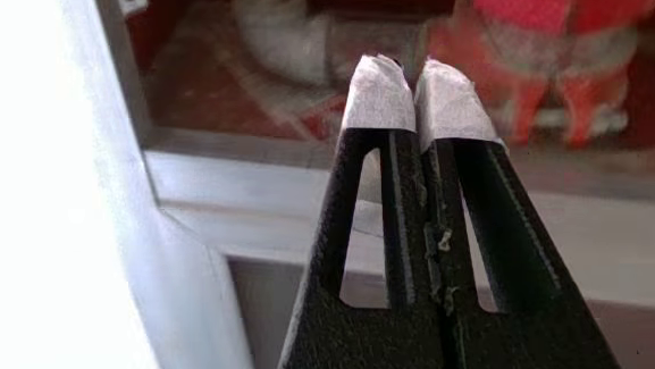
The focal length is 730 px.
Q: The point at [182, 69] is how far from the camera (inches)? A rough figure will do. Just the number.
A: 18
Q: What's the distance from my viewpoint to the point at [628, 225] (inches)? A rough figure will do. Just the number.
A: 14
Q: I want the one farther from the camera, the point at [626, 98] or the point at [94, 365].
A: point at [94, 365]
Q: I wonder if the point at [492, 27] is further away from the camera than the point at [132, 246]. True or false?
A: False
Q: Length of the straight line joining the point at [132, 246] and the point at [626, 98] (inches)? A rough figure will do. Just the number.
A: 12
